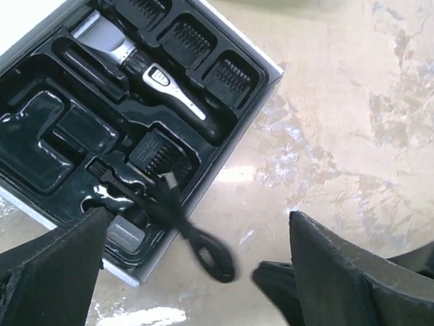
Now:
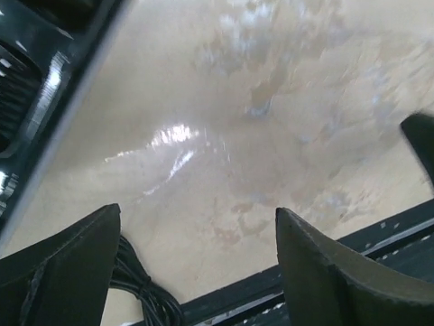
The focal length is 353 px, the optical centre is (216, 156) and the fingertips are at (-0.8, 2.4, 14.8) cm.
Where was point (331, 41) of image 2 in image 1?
[330, 175]
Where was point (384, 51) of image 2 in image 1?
[362, 184]
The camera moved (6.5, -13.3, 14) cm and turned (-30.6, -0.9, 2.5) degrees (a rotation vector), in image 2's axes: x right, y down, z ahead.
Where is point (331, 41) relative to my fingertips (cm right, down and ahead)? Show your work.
Match in image 1: (330, 175)
Lens distortion: small
With the camera's turn undone = (330, 175) rotated by (30.6, 0.9, -2.5) degrees = (348, -35)
Shift in y = -35 - 41 = -76 px
Pixels from centre = -35 - 156 = -191 px
Depth = (focal length · move down - pixels from centre · move ahead) / shift = (353 · (-13.3) - (-191) · 14) / (-76) = (-4694.9 - (-2674)) / (-76) = -2020.9 / (-76) = 26.6 cm
Right of the camera = (x - centre x) · depth / focal length = (331 - 216) · 26.6 / 353 = 8.7 cm
Down from the camera = (y - centre y) · depth / focal length = (41 - 156) · 26.6 / 353 = -8.7 cm
From the fingertips = (right, down, depth) - fingertips = (8.7, -8.7, 26.6) - (-0.8, 2.4, 14.8) = (9.5, -11.1, 11.8) cm
If I closed now, would that point be between the fingertips? no
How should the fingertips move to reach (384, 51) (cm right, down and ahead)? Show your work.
Match in image 1: (362, 184)
Lens distortion: small
With the camera's turn undone = (362, 184) rotated by (30.6, 0.9, -2.5) degrees = (383, -25)
Shift in y = -25 - 51 = -76 px
Pixels from centre = -25 - 156 = -181 px
Depth = (focal length · move down - pixels from centre · move ahead) / shift = (353 · (-13.3) - (-181) · 14) / (-76) = (-4694.9 - (-2534)) / (-76) = -2160.9 / (-76) = 28.4 cm
Right of the camera ≈ 13.7 cm
Down from the camera ≈ -8.6 cm
From the fingertips = (right, down, depth) - fingertips = (13.7, -8.6, 28.4) - (-0.8, 2.4, 14.8) = (14.5, -11.0, 13.6) cm
If I closed now, would that point be between the fingertips? no
